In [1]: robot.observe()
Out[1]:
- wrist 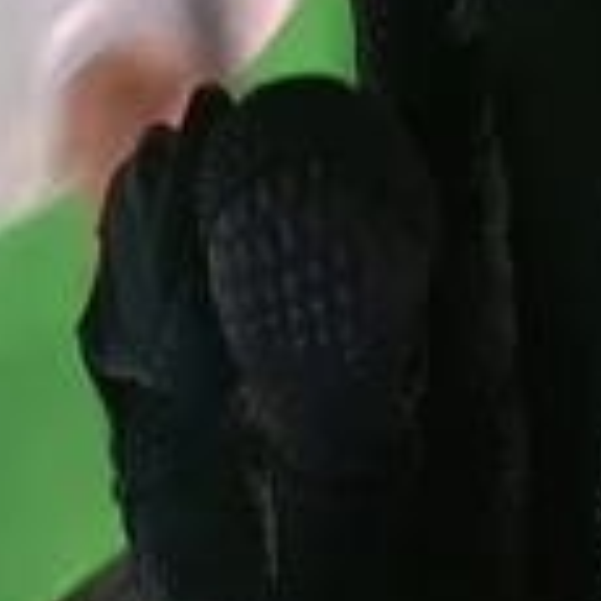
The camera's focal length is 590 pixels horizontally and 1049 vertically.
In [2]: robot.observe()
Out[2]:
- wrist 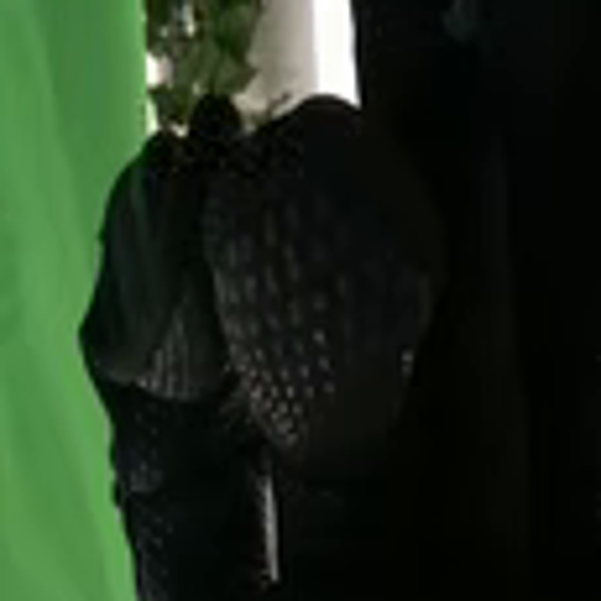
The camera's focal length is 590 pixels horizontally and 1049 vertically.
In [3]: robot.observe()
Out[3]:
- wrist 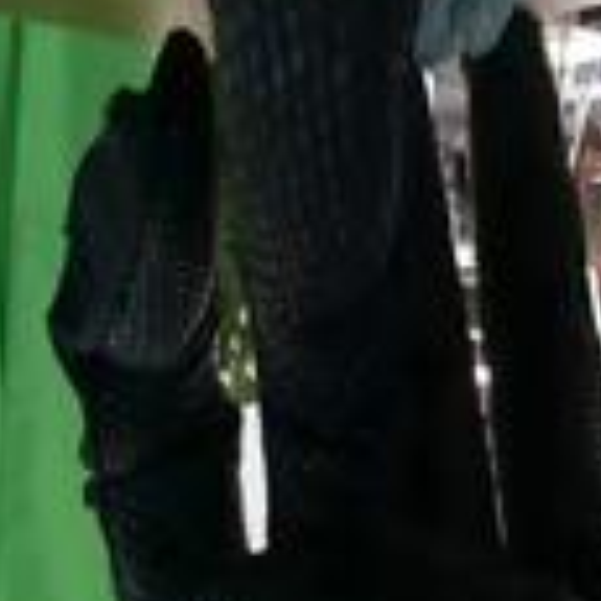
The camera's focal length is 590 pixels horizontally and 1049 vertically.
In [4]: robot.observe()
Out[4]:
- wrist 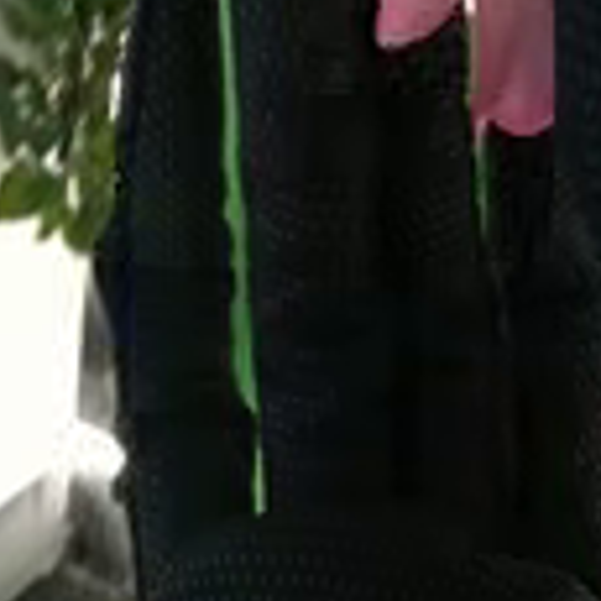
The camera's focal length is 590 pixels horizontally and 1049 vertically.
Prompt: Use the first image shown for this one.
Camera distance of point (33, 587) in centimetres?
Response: 125.1 cm

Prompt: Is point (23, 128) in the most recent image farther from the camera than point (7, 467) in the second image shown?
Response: yes

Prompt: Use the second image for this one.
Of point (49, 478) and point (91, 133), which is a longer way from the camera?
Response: point (49, 478)

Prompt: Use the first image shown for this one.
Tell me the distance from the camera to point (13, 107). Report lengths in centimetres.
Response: 65.5 cm

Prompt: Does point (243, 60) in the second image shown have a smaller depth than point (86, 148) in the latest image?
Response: yes

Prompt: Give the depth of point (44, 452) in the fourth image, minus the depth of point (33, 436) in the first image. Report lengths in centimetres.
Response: 214.0 cm

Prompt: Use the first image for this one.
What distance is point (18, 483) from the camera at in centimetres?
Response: 119.9 cm

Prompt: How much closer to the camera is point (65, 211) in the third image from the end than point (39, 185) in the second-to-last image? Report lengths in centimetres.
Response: 22.5 cm

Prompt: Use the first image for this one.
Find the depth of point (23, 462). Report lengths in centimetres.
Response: 119.3 cm

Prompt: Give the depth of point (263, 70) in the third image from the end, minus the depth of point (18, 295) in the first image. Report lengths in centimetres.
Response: 96.2 cm

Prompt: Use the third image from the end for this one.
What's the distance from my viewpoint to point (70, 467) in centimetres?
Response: 140.5 cm

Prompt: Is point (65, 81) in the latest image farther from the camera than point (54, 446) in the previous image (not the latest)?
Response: yes

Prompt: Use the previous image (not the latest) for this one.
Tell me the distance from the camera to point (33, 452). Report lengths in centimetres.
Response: 137.3 cm

